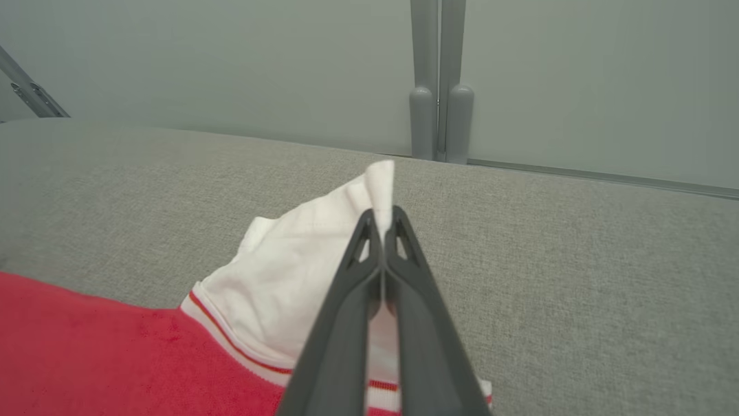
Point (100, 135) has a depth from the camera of 33.9 cm.
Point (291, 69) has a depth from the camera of 53.8 cm.
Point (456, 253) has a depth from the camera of 20.4 cm.
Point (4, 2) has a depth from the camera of 56.4 cm.
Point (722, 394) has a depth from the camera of 14.6 cm.
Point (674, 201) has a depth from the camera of 21.9 cm.
